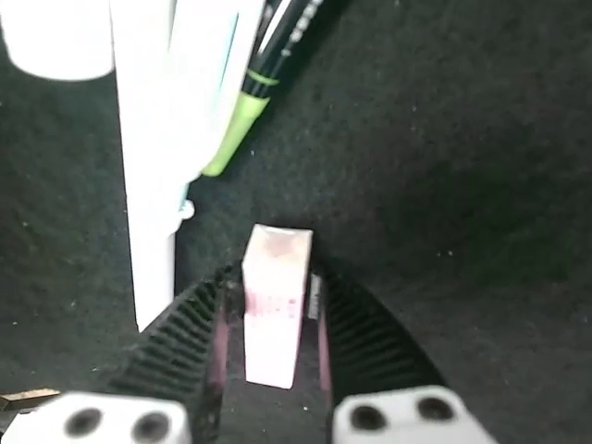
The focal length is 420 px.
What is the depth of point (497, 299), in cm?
12.6
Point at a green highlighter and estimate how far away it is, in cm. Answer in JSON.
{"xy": [243, 130], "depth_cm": 10.0}
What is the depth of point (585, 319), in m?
0.124
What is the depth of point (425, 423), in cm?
7.3
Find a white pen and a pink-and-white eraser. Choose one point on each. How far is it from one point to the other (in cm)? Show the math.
White pen: at (149, 166), depth: about 10.6 cm
Pink-and-white eraser: at (275, 305), depth: about 12.2 cm
Difference across the image: about 5.0 cm
Depth difference = 12.2 - 10.6 = 1.6 cm
Distance = sqrt(difference across the image^2 + depth difference^2) = sqrt(5.0^2 + 1.6^2) = 5.2 cm
